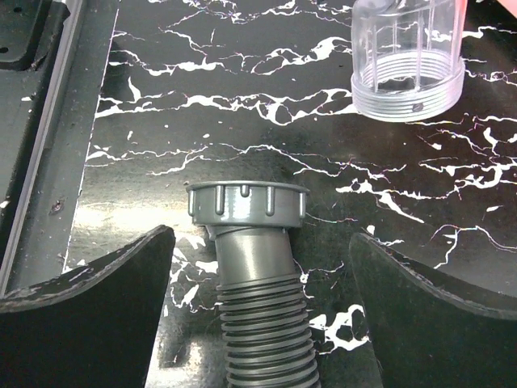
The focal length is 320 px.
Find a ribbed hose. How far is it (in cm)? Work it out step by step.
Position in the image: (266, 331)
Edges: (225, 344), (309, 330)
Apparent size = √((309 - 225)² + (344 - 330)²) = 85 px
True size ≈ 4.3 cm
Depth = focal length × true size / apparent size = 320 × 4.3 / 85 = 16.2 cm
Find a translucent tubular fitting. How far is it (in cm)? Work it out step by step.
Position in the image: (408, 76)
Edges: (353, 61), (462, 61)
Apparent size = 462 - 353 = 109 px
True size ≈ 5.2 cm
Depth = focal length × true size / apparent size = 320 × 5.2 / 109 = 15.3 cm
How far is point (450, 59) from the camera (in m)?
0.147
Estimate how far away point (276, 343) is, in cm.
14.8
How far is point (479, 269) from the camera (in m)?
0.211
